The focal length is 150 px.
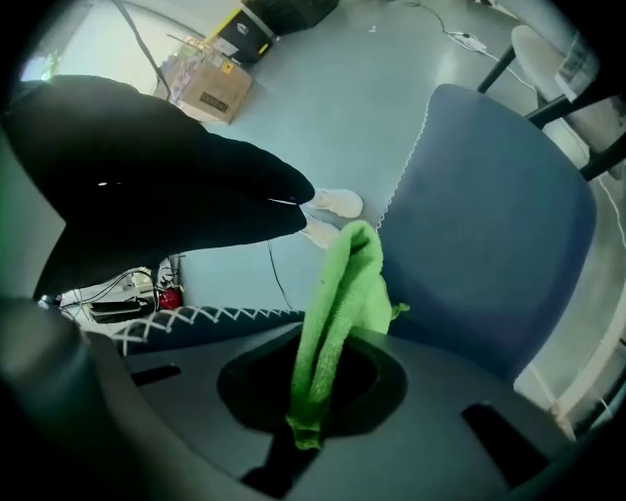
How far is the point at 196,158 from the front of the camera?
0.207 m

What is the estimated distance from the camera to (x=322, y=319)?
79 millimetres

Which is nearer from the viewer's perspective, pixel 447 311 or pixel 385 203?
pixel 447 311

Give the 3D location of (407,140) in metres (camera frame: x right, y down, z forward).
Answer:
(0.382, -0.447, 0.479)

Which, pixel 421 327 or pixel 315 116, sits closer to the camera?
pixel 421 327

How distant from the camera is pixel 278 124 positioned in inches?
29.82

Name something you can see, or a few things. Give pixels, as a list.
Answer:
- green cloth [335, 316]

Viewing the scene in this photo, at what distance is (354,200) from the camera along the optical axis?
0.597 metres

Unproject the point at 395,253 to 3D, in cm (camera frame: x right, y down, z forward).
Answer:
(10.7, 0.3, 18.2)

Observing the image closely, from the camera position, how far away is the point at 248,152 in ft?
1.002

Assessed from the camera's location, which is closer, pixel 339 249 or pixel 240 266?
pixel 339 249

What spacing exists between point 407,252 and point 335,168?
0.601m

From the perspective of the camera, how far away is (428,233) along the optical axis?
0.525 feet

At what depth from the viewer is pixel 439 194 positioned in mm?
148

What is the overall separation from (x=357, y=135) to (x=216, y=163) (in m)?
0.612

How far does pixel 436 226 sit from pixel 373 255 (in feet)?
0.439

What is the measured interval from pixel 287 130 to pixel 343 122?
0.333 metres

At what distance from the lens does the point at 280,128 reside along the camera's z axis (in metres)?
0.755
